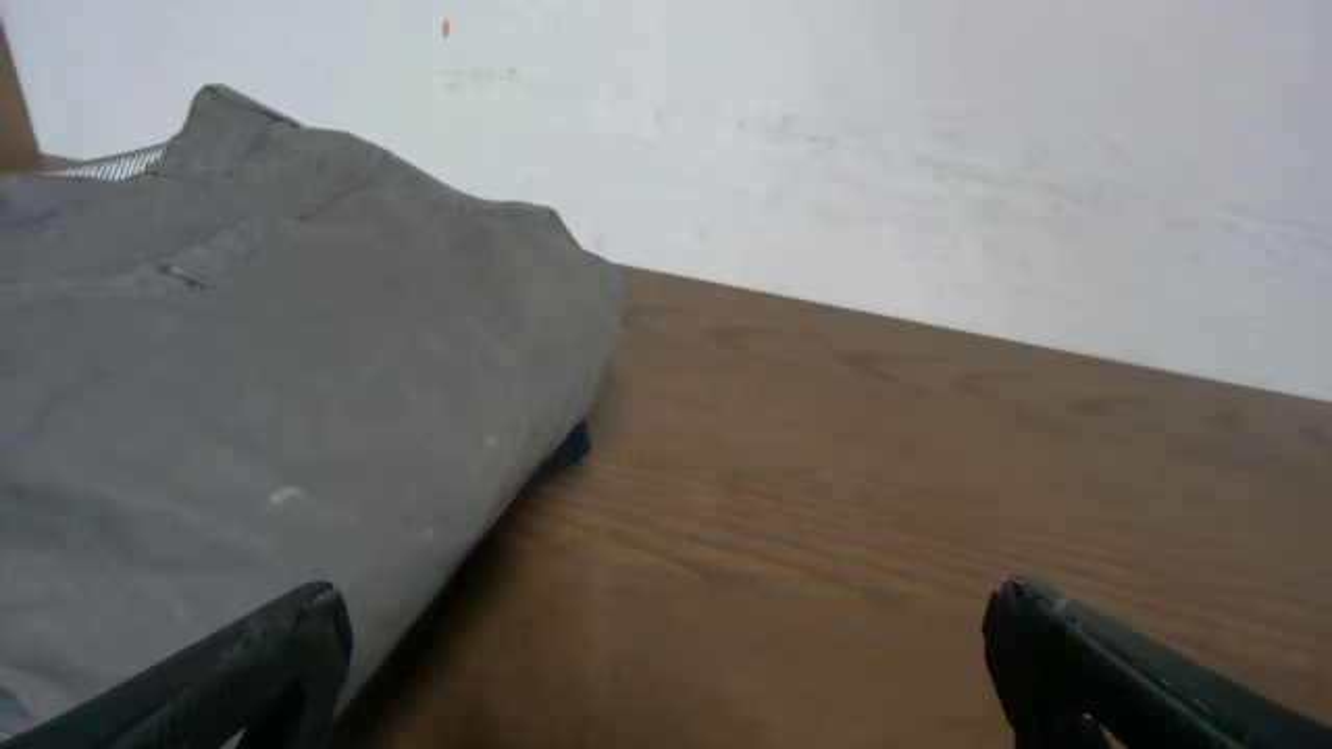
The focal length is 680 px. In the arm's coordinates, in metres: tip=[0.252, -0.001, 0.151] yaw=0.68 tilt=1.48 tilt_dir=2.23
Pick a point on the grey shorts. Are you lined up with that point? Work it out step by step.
Grey shorts: pixel (232, 396)
Spot straight below the gripper: below the picture
Offset right in the picture ≈ -0.128 m
Offset up in the picture ≈ 0.114 m
Picture right, in the arm's axes = (cos(yaw), sin(yaw)) = (cos(0.68), sin(0.68)) = (0.778, 0.629)
Picture up, in the arm's axes = (-sin(yaw), cos(yaw)) = (-0.629, 0.778)
Move = offset right × picture right + offset up × picture up = -0.128 × (0.778, 0.629) + 0.114 × (-0.629, 0.778) = (-0.171, 0.008) m
Target = tip + move = (0.252, -0.001) + (-0.171, 0.008) = (0.081, 0.007) m
Length of the move = √((-0.171)² + 0.008²) = 0.171 m
Lined up (within 0.02 m)? 0.171 ≥ 0.02, so no
